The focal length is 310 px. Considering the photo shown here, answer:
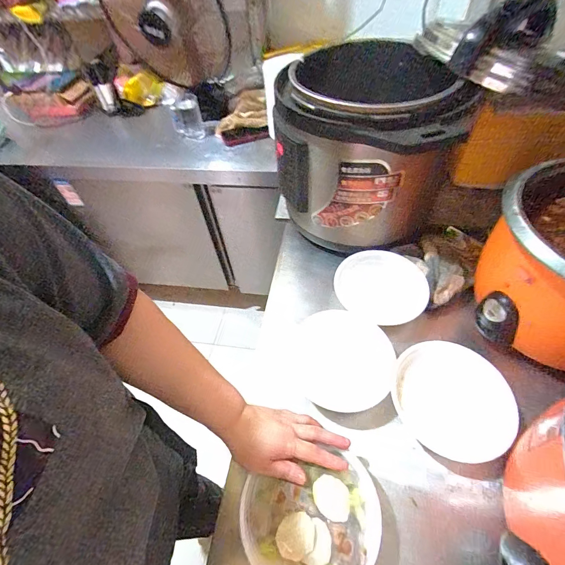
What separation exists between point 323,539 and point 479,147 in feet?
2.335

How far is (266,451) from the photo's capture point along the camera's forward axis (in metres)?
0.375

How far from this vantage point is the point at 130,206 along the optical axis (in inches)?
40.12

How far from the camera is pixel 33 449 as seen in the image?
17.8 centimetres

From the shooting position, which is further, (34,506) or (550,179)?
(550,179)

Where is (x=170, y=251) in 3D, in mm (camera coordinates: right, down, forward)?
(-425, -119, 1189)

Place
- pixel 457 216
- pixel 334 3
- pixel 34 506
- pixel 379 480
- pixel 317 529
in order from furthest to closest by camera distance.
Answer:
pixel 334 3 > pixel 457 216 > pixel 379 480 > pixel 317 529 > pixel 34 506

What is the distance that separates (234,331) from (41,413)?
47.58 inches

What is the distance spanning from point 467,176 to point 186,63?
0.944 meters

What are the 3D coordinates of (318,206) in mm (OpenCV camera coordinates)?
(66, -142, 583)

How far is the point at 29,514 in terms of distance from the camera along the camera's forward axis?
0.170m

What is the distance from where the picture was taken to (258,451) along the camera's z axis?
37.5 centimetres

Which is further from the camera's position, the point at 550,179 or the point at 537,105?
the point at 537,105

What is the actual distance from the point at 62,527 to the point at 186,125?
0.983 m

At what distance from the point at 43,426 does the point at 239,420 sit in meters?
0.232

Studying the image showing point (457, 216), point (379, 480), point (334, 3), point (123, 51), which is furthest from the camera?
point (123, 51)

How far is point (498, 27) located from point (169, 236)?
101.6cm

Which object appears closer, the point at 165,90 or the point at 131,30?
the point at 131,30

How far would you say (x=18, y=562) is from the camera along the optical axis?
0.161 metres

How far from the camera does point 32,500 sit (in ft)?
0.567

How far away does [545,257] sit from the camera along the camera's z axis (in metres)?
0.364

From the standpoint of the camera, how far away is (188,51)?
101.3cm

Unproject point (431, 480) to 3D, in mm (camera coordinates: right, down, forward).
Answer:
(200, 265, 419)
